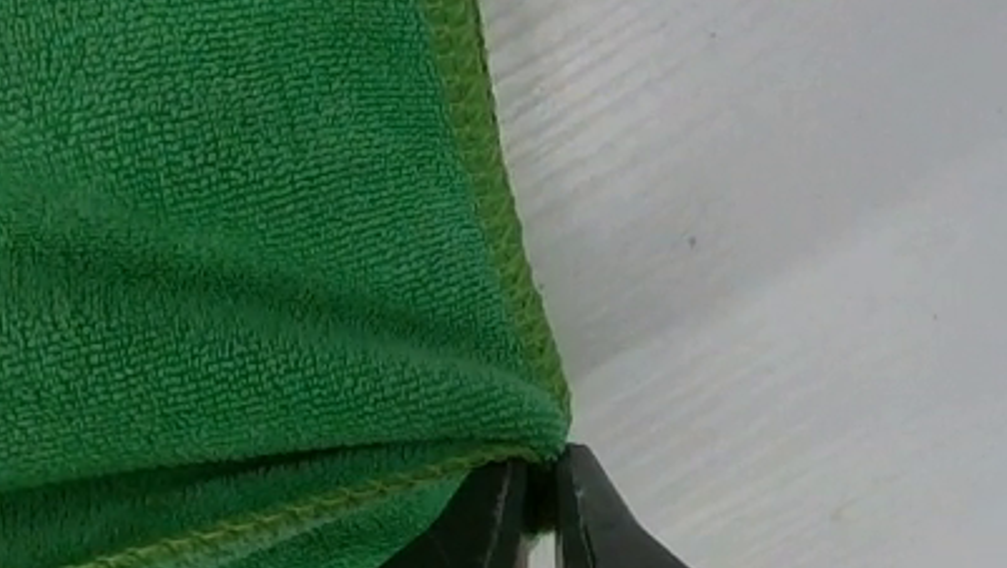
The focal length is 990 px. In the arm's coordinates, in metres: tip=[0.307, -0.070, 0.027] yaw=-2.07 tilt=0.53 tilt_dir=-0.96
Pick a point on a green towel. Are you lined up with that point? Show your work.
Green towel: pixel (136, 307)
Going straight down, the gripper lands at: (514, 414)
Offset right in the image ≈ -0.054 m
Offset up in the image ≈ 0.028 m
Image right, in the arm's axes = (cos(yaw), sin(yaw)) = (cos(-2.07), sin(-2.07)) = (-0.479, -0.878)
Image up, in the arm's axes = (-sin(yaw), cos(yaw)) = (0.878, -0.479)
Move = offset right × image right + offset up × image up = -0.054 × (-0.479, -0.878) + 0.028 × (0.878, -0.479) = (0.050, 0.034) m
New position = tip + move = (0.307, -0.070) + (0.050, 0.034) = (0.357, -0.036) m
Distance to move = √(0.050² + 0.034²) = 0.060 m
Lined up (within 0.02 m)? 0.060 ≥ 0.02, so no
